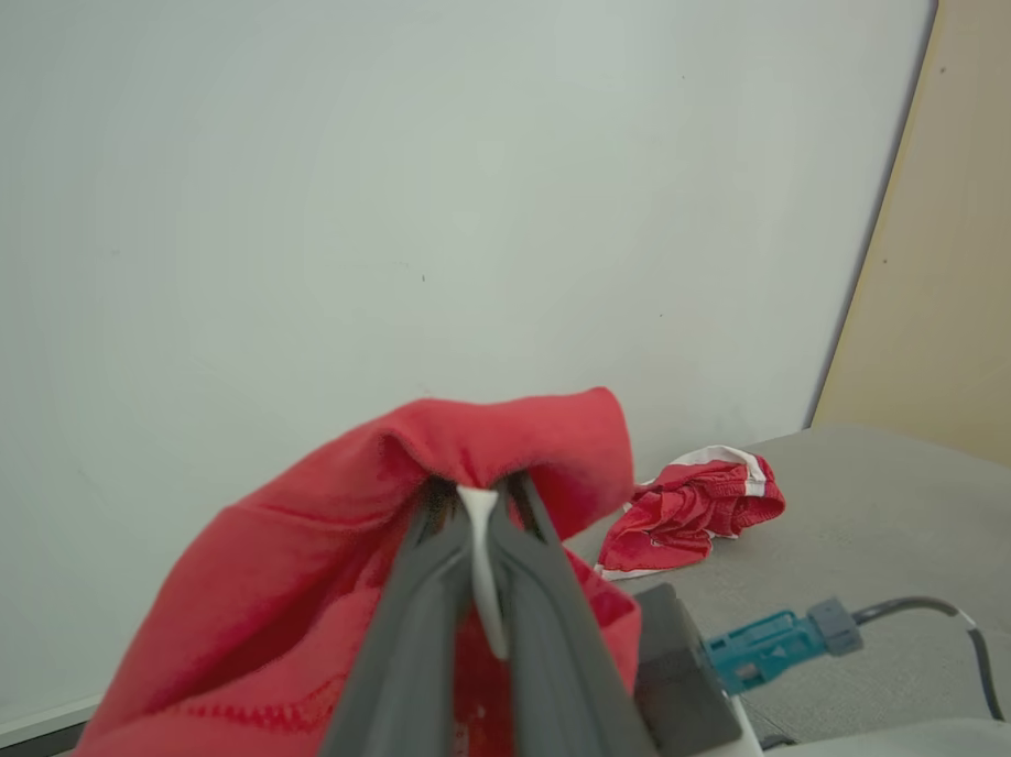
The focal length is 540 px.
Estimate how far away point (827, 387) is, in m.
1.426
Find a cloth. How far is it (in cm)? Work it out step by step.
Pixel: (711, 496)
Edge pixels: (657, 475), (705, 557)
Span in pixels = √((705 − 657)² + (557 − 475)²) = 95 px
Actual span ≈ 9.8 cm
Depth = focal length × actual span ÷ span in pixels = 540 × 9.8 ÷ 95 = 55.7 cm
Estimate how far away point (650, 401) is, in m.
1.112
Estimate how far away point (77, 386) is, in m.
0.522
